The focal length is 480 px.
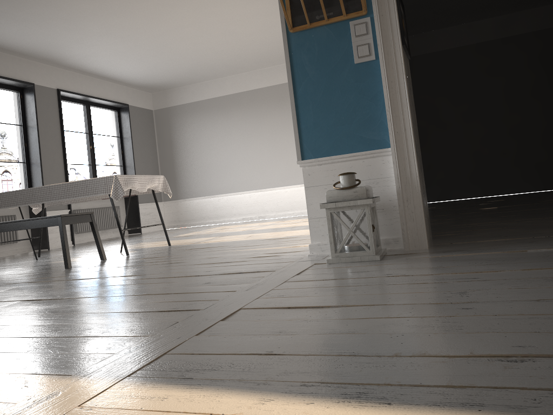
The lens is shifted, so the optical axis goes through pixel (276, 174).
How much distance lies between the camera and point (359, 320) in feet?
4.59

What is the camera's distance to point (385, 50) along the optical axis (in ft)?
9.08

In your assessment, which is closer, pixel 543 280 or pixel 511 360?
pixel 511 360

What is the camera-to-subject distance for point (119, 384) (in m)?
1.09

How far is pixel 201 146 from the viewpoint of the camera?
1008 centimetres

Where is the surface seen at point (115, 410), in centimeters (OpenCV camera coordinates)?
(-32, 47, 95)

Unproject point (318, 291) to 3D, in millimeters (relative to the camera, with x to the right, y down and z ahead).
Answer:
(164, 457, 1874)

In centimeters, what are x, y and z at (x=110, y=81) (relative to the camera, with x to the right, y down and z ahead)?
(-321, -180, 926)

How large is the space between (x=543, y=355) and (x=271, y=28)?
6.98m

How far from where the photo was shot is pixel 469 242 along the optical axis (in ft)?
9.10

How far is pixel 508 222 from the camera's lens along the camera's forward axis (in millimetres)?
3597

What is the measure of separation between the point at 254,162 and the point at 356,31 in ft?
22.6

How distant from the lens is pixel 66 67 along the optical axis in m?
8.12

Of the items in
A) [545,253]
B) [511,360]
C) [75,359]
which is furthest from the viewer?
[545,253]

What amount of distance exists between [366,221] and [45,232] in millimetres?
6365

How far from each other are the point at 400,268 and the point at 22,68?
7190mm

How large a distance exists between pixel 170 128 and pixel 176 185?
1.25m

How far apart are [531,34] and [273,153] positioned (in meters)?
4.94

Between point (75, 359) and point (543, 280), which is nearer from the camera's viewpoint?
point (75, 359)

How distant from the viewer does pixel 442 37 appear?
838 cm

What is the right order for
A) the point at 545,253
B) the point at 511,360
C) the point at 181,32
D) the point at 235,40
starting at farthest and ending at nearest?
the point at 235,40
the point at 181,32
the point at 545,253
the point at 511,360

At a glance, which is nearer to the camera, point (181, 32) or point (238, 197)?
point (181, 32)

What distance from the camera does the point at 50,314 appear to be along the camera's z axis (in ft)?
6.72
